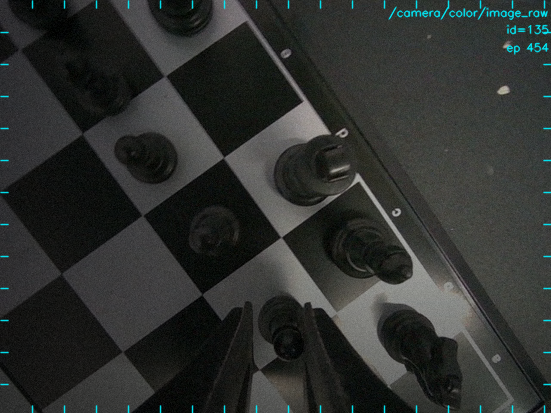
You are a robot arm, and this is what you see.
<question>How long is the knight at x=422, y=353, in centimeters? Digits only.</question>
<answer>3.1</answer>
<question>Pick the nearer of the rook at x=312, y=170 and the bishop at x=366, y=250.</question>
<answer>rook</answer>
